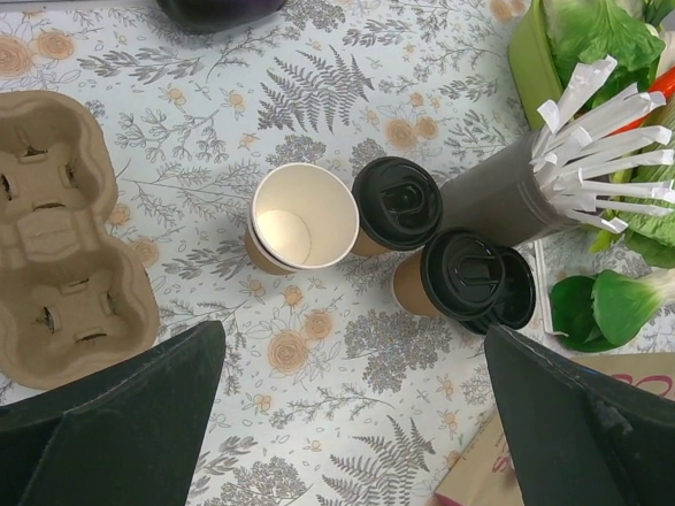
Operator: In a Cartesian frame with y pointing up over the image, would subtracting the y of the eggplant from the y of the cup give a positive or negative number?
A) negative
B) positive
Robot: A
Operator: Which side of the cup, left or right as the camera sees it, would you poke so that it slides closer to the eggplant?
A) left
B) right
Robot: B
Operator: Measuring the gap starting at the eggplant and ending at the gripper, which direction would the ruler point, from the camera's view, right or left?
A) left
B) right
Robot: B
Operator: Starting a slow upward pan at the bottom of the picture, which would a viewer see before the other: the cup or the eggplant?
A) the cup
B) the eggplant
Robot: A
